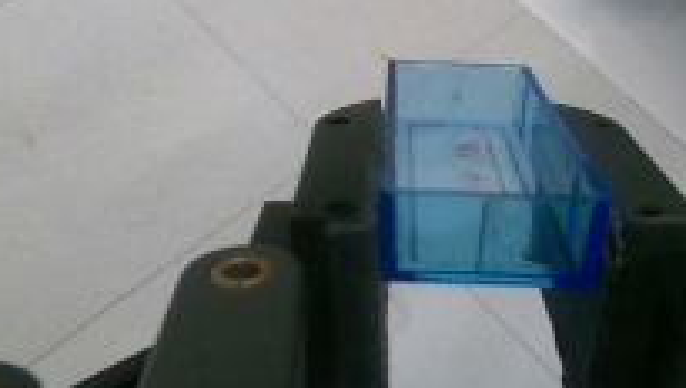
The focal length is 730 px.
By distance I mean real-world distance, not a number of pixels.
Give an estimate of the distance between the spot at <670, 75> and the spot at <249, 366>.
234 millimetres
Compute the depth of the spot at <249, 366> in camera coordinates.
65 millimetres
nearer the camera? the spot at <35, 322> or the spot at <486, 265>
the spot at <486, 265>
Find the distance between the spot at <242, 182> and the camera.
201 millimetres
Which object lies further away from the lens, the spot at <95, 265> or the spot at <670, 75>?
the spot at <670, 75>
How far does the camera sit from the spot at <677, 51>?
261 millimetres
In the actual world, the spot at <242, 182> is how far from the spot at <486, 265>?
122 millimetres
